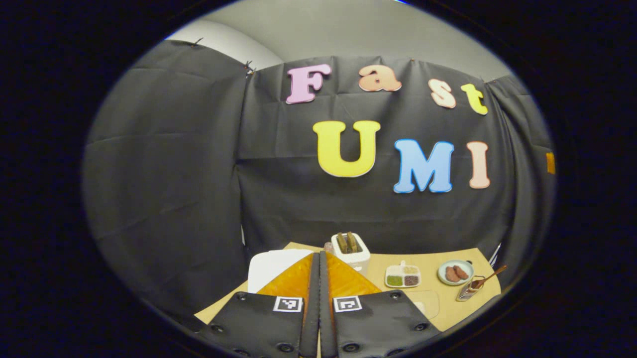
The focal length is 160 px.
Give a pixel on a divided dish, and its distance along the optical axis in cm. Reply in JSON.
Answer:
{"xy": [402, 276], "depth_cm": 52.1}

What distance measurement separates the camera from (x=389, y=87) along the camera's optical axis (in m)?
0.67

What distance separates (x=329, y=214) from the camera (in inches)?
35.25

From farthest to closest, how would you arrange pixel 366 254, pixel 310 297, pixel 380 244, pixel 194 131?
pixel 380 244 → pixel 194 131 → pixel 366 254 → pixel 310 297

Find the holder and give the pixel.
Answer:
(466, 291)

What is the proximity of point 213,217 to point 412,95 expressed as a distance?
4.515 ft

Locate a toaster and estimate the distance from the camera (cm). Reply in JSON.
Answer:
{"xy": [351, 251], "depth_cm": 58.1}

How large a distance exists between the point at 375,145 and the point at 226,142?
0.91 metres

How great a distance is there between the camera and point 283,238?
0.98 m

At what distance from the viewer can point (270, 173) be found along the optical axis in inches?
37.53

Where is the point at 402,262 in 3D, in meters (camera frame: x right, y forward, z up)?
(0.426, 0.628, -0.460)

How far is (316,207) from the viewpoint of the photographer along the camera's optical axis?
0.91m

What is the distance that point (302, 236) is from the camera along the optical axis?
0.94m

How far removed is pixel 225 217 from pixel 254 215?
0.667ft

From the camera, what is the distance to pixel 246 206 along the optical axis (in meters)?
1.01

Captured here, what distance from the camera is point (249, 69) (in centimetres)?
92.8

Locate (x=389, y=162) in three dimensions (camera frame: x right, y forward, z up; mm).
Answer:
(370, 765, 119)

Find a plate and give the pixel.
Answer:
(455, 272)

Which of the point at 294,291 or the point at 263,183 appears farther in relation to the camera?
the point at 263,183

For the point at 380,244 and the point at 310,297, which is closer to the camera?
the point at 310,297

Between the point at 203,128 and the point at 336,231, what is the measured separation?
1.06 m
